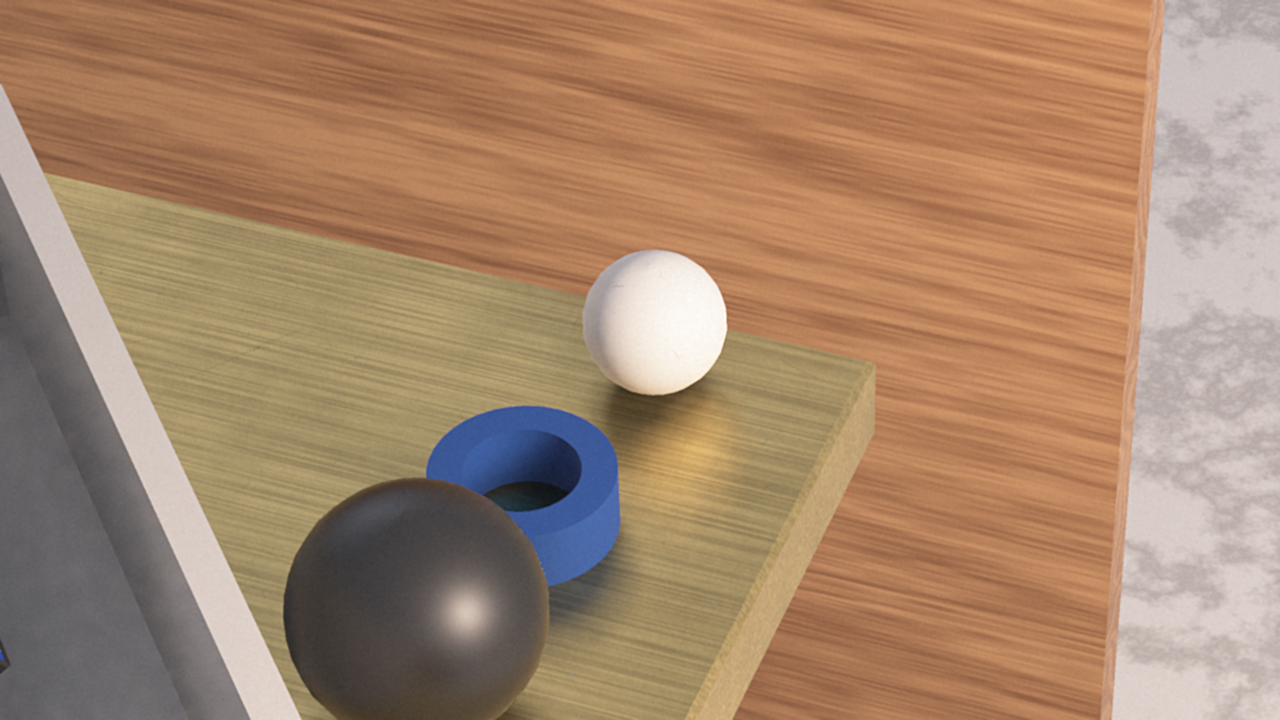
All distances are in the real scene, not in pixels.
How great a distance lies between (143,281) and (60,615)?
139mm

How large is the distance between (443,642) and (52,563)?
0.469 feet

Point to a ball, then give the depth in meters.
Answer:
(416, 605), 0.943 meters

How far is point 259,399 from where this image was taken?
3.569 ft

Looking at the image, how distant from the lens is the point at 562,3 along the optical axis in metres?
1.409

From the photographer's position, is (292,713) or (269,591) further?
(269,591)

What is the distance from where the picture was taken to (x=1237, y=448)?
6.553ft

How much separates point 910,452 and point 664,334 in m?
0.445

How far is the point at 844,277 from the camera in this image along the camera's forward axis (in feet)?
4.737

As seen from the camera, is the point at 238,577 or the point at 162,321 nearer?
the point at 238,577

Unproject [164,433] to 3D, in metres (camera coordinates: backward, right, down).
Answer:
(-0.967, -0.118, 0.018)

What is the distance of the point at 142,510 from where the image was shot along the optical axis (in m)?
0.967

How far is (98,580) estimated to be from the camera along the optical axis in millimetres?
1031

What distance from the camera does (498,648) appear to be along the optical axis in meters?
0.952

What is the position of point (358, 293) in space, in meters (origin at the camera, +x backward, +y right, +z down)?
(-1.121, -0.081, -0.019)

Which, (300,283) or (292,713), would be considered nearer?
(292,713)

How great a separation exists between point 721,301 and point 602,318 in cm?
3.4

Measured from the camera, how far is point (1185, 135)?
86.25 inches
